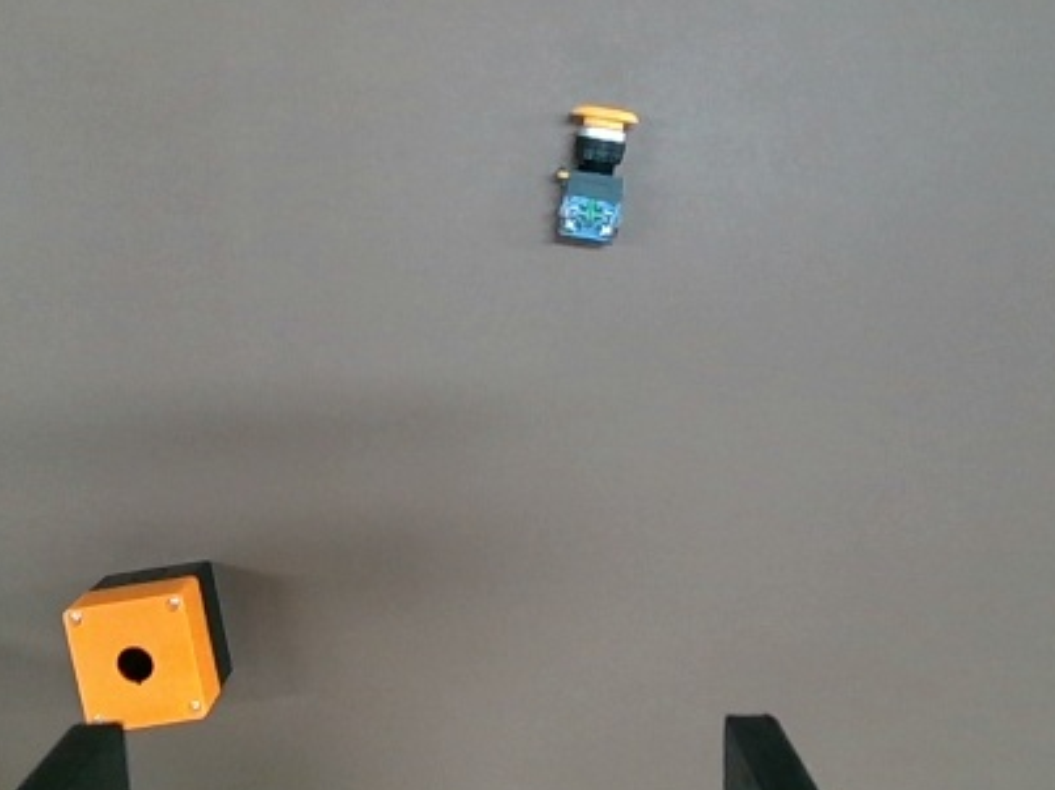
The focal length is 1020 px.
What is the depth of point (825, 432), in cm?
63.5
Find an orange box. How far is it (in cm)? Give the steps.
Pixel: (147, 631)
Opposite edges: (74, 663), (223, 634)
Apparent size = √((223 − 74)² + (663 − 634)²) = 152 px
Physical size ≈ 8.6 cm
Distance from the camera = focal length × physical size / apparent size = 1020 × 8.6 / 152 = 57.7 cm
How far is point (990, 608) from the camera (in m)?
0.650
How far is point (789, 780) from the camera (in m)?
0.126
